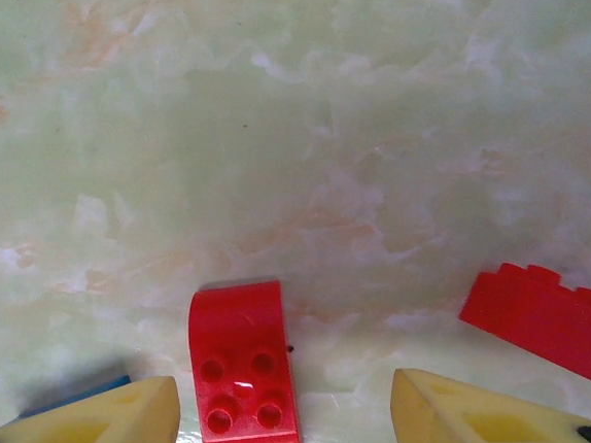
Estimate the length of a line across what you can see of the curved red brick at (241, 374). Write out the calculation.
True size ≈ 3.2 cm
Edge pixels: (194, 380), (291, 368)
Size in the image = √((291 - 194)² + (380 - 368)²) = 98 px
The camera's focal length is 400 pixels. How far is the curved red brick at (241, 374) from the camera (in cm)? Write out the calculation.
Depth = focal length × true size / size in the image = 400 × 3.2 / 98 = 13.1 cm
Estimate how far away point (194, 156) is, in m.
0.153
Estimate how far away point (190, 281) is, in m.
0.151
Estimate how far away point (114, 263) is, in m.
0.154
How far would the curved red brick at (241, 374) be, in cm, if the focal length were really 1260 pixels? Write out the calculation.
Depth = focal length × true size / size in the image = 1260 × 3.2 / 98 = 41.1 cm
